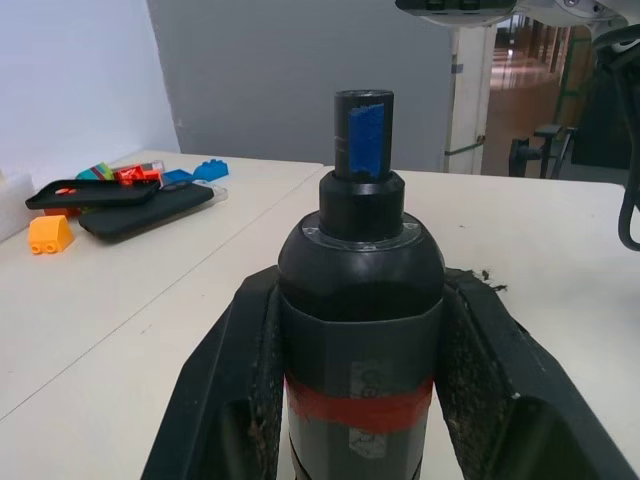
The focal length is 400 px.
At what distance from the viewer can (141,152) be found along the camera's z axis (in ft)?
2.53

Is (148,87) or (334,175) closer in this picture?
(334,175)

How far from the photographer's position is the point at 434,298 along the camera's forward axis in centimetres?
7.4

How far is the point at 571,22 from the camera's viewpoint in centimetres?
21.0

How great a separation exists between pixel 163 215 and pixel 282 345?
0.43 metres

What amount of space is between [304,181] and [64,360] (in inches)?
14.94

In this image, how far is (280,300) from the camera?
7.9cm

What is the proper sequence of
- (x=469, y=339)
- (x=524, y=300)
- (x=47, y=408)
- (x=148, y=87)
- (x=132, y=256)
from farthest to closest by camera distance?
1. (x=148, y=87)
2. (x=132, y=256)
3. (x=524, y=300)
4. (x=47, y=408)
5. (x=469, y=339)

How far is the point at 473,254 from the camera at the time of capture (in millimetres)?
367

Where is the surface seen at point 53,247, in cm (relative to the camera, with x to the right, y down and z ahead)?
(-29.3, 0.6, 43.0)

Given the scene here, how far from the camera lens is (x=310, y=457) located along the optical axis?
0.289 ft

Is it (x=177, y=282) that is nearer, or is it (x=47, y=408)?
(x=47, y=408)

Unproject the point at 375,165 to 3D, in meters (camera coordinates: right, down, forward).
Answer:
(0.010, -0.014, 0.070)

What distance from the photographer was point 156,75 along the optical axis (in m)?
0.78

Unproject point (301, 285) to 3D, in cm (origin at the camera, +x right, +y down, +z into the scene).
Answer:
(-0.3, 0.8, 7.3)

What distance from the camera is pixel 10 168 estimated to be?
0.54m

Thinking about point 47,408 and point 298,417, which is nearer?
point 298,417

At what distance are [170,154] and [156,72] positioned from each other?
0.18 metres

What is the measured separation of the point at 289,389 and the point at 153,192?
1.613 feet

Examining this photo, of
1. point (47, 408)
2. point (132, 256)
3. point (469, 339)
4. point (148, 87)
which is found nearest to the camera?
point (469, 339)

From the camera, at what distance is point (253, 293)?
7.8 centimetres

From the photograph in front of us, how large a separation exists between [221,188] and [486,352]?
517 millimetres

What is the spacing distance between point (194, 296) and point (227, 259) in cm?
6.2
